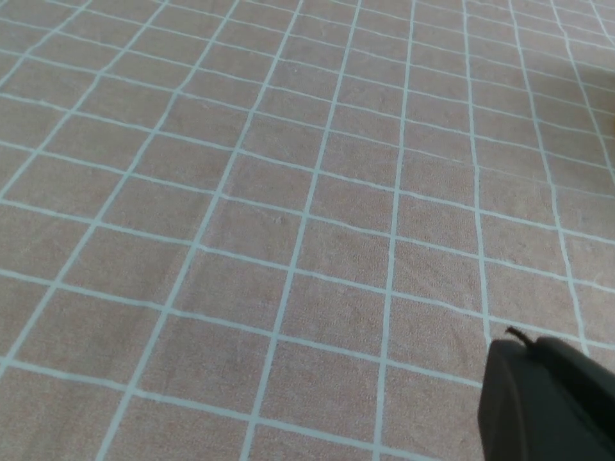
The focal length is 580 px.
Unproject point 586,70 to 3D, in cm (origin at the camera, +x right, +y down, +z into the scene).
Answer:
(25.4, -14.5, 53.4)

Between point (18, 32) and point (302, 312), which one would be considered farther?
point (18, 32)

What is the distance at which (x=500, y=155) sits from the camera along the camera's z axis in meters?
0.40

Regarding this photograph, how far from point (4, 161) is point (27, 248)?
0.212ft

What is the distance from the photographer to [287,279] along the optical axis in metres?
0.27

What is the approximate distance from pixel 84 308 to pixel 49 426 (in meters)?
0.05

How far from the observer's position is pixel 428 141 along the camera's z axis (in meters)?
0.39

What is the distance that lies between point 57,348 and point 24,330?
1.6 centimetres

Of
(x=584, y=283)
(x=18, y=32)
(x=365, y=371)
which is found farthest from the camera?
(x=18, y=32)

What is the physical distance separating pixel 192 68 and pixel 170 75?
1.8 cm

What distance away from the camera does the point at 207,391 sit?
0.724ft

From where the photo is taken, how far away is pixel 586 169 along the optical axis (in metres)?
0.40

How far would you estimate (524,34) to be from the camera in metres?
0.57

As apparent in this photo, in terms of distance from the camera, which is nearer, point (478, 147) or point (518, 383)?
point (518, 383)

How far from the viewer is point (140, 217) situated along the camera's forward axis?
11.08 inches

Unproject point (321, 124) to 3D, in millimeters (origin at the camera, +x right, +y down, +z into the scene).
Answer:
(9, -69, 378)

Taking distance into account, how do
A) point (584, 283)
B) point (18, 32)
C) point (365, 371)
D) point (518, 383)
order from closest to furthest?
point (518, 383), point (365, 371), point (584, 283), point (18, 32)

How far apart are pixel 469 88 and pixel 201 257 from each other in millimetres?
287

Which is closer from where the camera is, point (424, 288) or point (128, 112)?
point (424, 288)

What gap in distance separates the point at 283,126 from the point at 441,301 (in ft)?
0.50

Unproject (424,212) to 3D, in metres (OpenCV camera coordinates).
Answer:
(0.067, -0.010, 0.331)

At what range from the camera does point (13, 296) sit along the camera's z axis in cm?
23.4

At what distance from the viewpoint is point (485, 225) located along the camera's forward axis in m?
0.33
